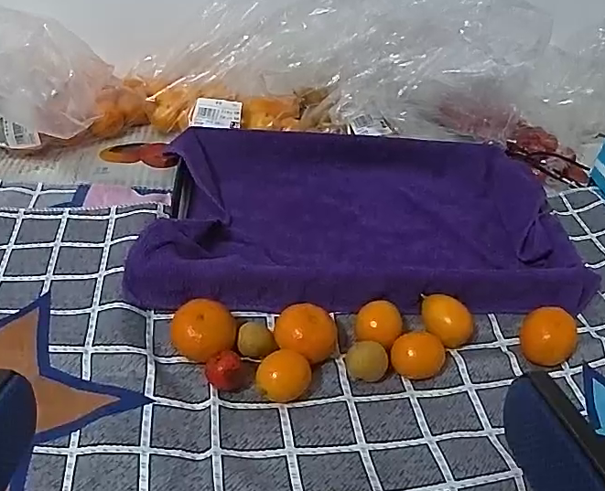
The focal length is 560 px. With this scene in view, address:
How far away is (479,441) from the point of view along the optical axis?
320mm

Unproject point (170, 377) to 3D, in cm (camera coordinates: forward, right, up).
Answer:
(34.3, -8.2, -8.4)

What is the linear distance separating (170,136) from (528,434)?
0.537 metres

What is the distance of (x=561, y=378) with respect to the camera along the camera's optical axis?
371mm

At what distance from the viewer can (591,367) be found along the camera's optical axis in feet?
1.240

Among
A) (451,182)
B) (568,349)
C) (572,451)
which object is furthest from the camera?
(451,182)

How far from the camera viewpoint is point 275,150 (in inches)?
21.07

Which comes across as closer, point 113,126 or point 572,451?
point 572,451

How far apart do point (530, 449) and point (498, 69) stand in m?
0.496

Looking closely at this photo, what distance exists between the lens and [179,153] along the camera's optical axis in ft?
1.600

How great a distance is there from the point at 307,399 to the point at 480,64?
0.372 m

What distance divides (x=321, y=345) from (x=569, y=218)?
32.7 cm

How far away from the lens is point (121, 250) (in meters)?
0.418

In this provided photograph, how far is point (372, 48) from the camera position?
56.4cm

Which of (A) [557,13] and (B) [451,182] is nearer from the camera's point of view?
(B) [451,182]

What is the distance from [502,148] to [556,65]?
18.7cm

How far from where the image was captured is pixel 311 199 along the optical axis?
0.508 meters

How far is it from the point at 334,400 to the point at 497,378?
11.8cm

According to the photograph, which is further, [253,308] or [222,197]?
[222,197]

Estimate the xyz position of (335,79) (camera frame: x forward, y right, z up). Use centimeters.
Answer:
(58.8, 3.6, 17.8)

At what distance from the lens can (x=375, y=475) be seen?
294 millimetres

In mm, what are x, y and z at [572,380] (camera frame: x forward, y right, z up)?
(369, 197, -100)

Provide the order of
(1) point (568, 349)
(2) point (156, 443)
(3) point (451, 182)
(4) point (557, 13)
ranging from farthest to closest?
(4) point (557, 13)
(3) point (451, 182)
(1) point (568, 349)
(2) point (156, 443)
